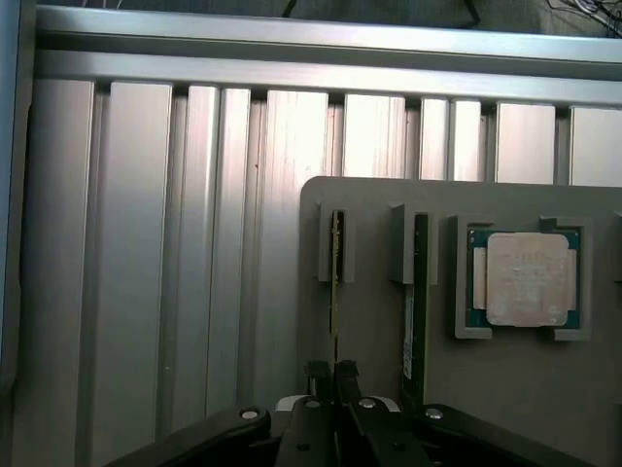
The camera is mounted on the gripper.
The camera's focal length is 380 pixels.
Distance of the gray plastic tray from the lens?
Around 18.8 cm.
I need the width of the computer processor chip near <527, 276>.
roughly 3.8 cm
